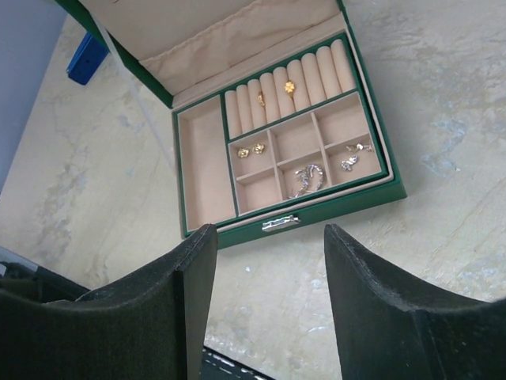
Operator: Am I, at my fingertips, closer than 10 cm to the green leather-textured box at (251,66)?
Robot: No
